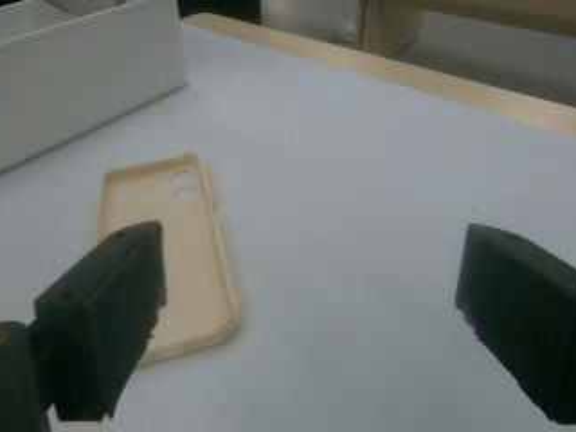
the bin at [31, 92] vs the spot at pixel [389, 35] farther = the spot at pixel [389, 35]
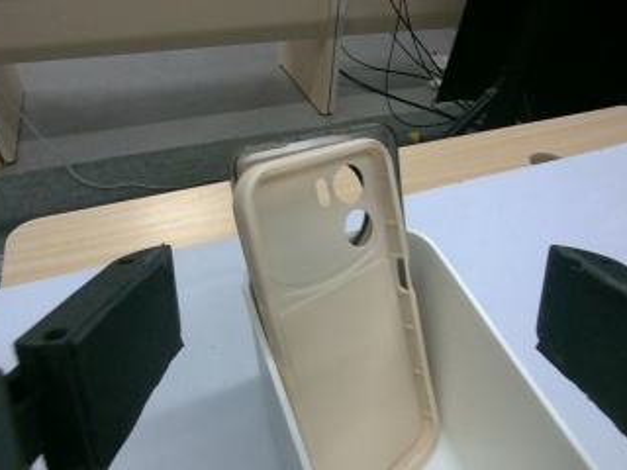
the spot at pixel [481, 124] vs the bin at [498, 390] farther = the spot at pixel [481, 124]
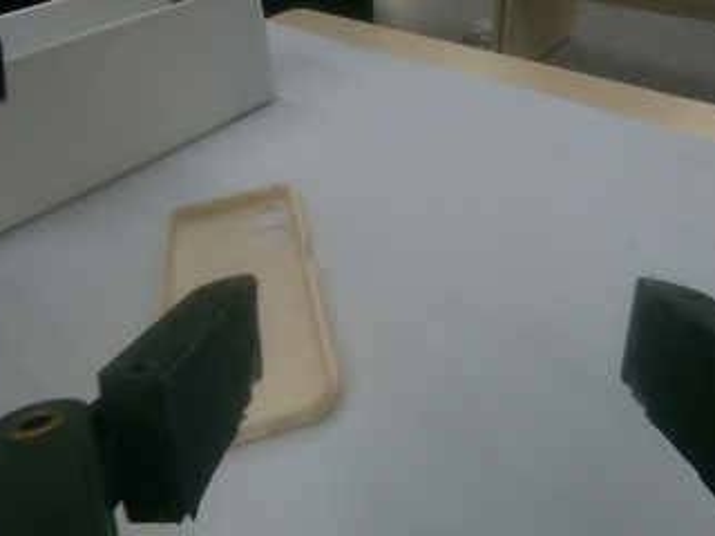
the spot at pixel [698, 240] vs the spot at pixel [427, 25] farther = the spot at pixel [427, 25]
